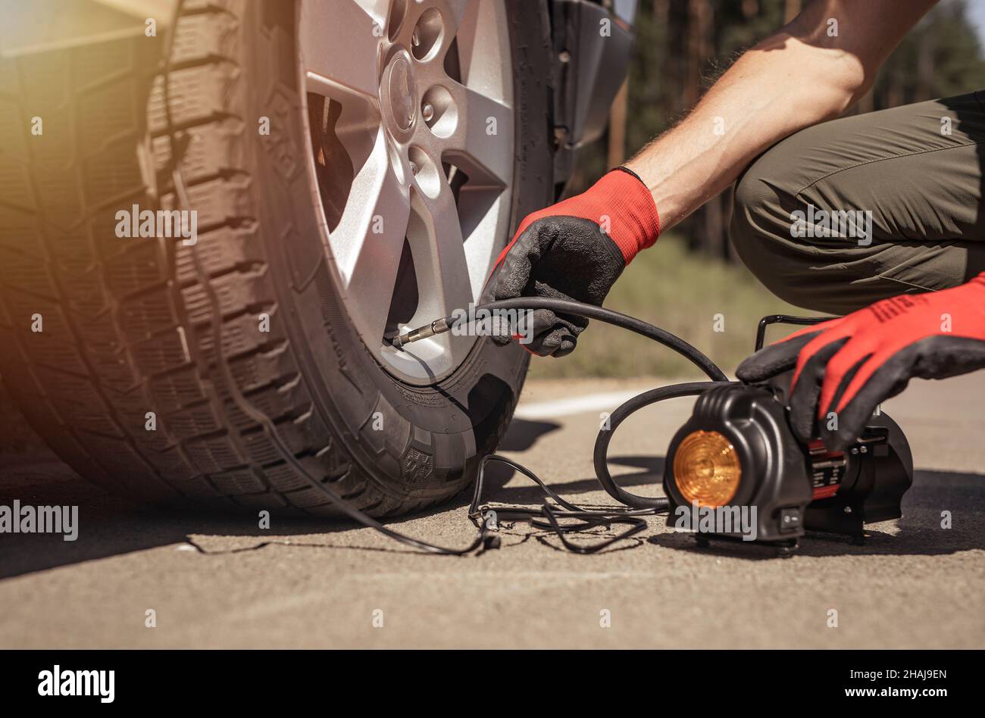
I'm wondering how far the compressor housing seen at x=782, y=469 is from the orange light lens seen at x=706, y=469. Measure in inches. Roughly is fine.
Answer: 2 inches
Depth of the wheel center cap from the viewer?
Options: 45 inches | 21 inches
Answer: 45 inches
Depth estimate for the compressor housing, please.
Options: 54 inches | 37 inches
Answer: 37 inches
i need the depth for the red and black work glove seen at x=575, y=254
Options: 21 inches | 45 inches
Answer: 45 inches
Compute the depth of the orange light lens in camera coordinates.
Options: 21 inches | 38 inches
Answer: 38 inches
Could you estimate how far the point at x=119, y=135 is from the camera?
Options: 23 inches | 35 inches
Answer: 35 inches
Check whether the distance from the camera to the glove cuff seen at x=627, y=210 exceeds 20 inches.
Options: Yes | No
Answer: Yes
